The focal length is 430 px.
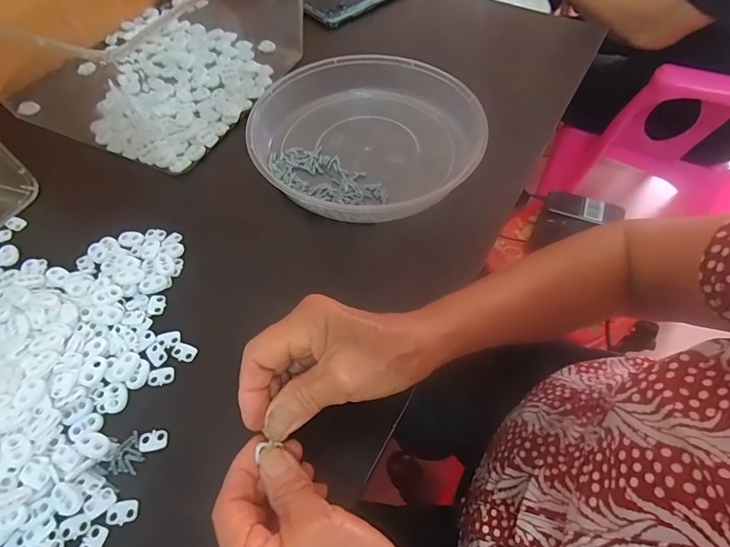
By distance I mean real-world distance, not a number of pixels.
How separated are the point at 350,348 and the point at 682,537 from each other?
0.588ft

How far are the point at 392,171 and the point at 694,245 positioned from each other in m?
0.263

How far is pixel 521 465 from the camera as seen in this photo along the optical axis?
348 millimetres

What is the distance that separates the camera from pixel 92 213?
1.398 ft

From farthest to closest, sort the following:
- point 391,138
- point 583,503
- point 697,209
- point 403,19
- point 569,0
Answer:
point 697,209 → point 569,0 → point 403,19 → point 391,138 → point 583,503

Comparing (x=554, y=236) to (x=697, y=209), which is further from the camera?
(x=697, y=209)

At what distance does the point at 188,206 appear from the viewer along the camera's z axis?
419mm

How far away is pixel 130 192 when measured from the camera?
438 millimetres

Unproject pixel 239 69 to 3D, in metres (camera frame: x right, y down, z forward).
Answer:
(-0.158, -0.257, 0.545)

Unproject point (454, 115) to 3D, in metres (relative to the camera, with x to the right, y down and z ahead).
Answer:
(0.098, -0.174, 0.479)

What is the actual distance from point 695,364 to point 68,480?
15.49 inches

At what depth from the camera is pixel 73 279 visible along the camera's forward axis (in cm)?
36.9

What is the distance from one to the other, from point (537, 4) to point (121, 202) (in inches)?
34.78

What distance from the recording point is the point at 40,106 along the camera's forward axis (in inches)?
20.29

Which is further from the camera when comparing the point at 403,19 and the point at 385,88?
the point at 403,19

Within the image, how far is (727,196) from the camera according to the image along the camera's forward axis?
1.004 m

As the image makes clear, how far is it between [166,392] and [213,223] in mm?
158

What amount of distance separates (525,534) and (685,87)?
31.55 inches

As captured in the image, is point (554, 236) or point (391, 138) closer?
point (391, 138)

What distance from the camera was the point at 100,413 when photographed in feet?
1.017

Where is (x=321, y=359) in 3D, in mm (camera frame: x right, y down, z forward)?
(-24, 48, 244)

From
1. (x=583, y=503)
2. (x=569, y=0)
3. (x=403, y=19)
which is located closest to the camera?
(x=583, y=503)

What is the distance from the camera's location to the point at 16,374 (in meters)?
0.306
